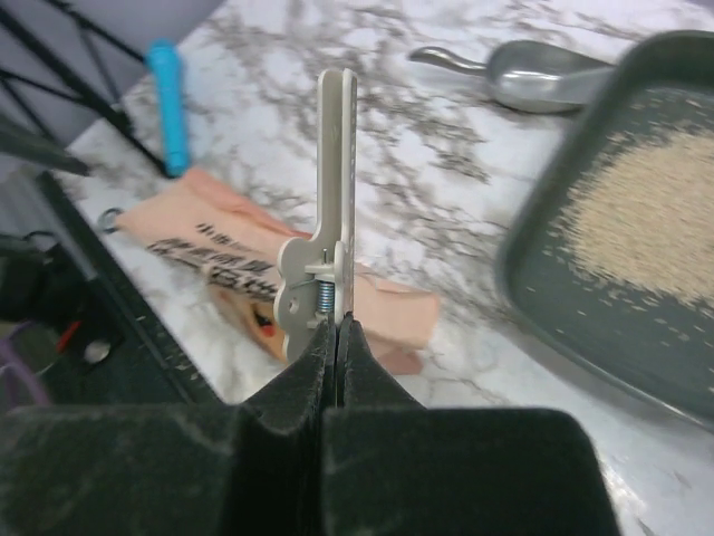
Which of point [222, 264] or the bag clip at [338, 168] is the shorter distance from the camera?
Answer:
Of point [222, 264] and the bag clip at [338, 168], the one in front from the camera's view is the bag clip at [338, 168].
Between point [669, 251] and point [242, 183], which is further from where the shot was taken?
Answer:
Looking at point [242, 183] and point [669, 251], the one further back is point [242, 183].
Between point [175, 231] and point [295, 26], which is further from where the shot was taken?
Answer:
Of point [295, 26] and point [175, 231], the one farther from the camera is point [295, 26].
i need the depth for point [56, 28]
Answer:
Point [56, 28] appears at a camera distance of 56 centimeters.
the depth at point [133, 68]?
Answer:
The depth at point [133, 68] is 68 centimeters.
